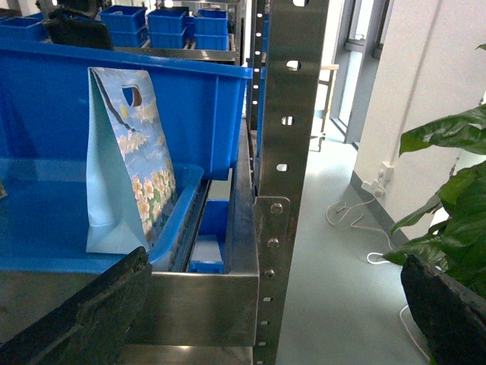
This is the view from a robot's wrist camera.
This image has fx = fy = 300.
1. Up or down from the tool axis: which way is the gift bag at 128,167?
down
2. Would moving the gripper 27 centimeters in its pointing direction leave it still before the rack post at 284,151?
no
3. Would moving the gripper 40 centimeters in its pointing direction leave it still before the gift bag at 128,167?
no
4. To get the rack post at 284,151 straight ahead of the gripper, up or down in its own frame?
down
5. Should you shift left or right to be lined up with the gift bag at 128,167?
left
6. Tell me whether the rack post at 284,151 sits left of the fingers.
no
